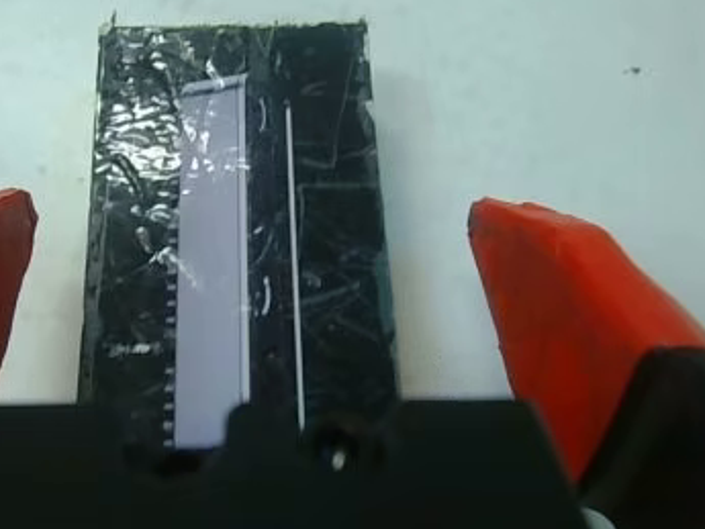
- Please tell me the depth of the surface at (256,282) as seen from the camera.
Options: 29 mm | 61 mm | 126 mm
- 126 mm
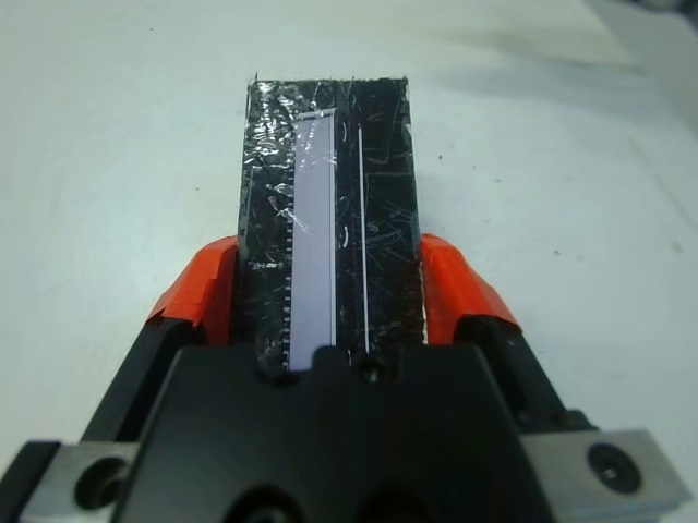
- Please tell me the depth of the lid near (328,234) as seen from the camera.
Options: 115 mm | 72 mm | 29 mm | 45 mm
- 115 mm
